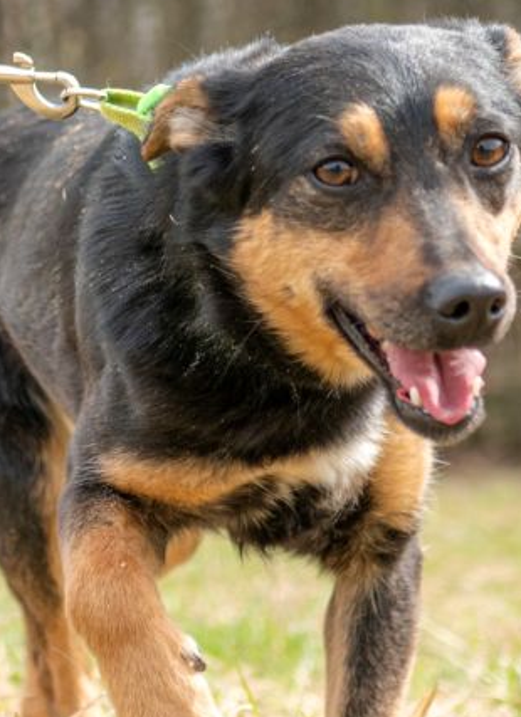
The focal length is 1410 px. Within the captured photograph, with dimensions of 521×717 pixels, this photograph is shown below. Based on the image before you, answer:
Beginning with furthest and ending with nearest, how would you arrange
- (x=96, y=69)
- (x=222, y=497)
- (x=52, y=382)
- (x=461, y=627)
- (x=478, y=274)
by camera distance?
(x=96, y=69), (x=461, y=627), (x=52, y=382), (x=222, y=497), (x=478, y=274)

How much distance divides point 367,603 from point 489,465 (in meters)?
10.9

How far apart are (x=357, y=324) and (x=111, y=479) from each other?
24.2 inches

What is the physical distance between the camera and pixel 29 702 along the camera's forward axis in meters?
3.82

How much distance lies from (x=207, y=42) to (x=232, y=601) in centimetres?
862

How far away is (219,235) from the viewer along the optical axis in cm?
302

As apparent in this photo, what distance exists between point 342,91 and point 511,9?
450 inches

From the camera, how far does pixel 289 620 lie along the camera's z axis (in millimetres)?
5708

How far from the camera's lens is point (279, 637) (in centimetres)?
522

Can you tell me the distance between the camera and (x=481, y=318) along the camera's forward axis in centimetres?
258

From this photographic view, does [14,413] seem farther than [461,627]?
No

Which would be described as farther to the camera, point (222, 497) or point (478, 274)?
point (222, 497)

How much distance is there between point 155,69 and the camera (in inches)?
569

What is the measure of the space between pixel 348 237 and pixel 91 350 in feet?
2.45

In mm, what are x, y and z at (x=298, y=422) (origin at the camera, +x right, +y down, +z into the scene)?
(82, 140, 3079)

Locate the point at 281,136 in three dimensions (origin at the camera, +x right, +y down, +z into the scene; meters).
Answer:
(0.04, -0.46, 2.96)

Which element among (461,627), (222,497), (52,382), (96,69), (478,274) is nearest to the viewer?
(478,274)

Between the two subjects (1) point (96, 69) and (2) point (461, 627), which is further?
(1) point (96, 69)

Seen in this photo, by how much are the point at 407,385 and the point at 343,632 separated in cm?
65

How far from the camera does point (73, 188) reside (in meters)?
3.63

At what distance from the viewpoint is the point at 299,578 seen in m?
6.85

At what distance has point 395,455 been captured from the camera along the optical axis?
123 inches

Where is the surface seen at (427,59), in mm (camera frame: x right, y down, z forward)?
(343, -614, 2975)
